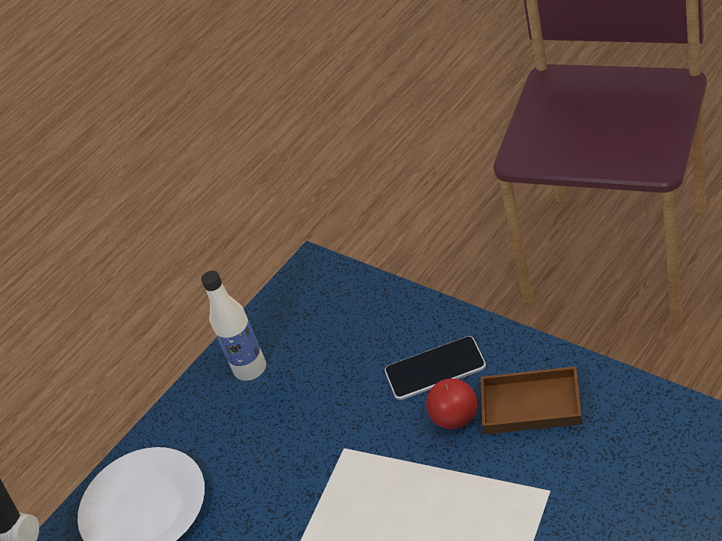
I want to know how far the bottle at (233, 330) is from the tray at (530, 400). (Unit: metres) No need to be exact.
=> Roughly 0.5 metres
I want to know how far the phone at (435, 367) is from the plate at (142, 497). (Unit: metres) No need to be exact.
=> Roughly 0.5 metres
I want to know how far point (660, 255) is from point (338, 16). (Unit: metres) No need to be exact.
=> Roughly 1.6 metres
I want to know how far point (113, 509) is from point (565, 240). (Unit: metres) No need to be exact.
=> Roughly 1.7 metres
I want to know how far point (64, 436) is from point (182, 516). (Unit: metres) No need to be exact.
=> Roughly 1.4 metres
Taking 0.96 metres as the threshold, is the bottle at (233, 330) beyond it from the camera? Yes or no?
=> Yes
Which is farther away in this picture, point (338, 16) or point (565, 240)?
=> Point (338, 16)
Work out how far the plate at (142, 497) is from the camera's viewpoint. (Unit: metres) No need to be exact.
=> Roughly 2.1 metres
